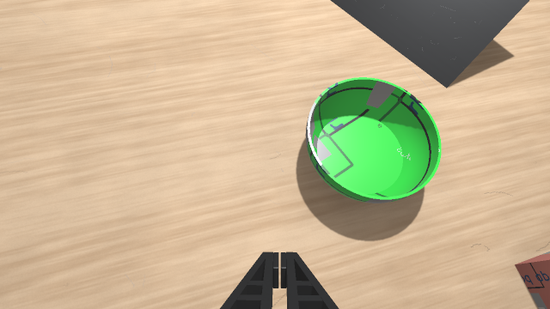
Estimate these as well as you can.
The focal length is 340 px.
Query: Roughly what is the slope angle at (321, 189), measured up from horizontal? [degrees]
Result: Approximately 0 deg
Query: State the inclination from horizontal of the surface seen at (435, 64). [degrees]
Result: Approximately 37 deg
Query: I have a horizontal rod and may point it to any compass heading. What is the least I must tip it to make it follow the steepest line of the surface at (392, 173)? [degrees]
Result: Approximately 0 deg
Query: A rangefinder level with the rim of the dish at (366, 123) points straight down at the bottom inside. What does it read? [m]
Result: Approximately 0.03m
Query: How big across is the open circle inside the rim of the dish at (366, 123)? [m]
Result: Approximately 0.08m
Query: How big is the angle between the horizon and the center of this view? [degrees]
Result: Approximately 65 deg
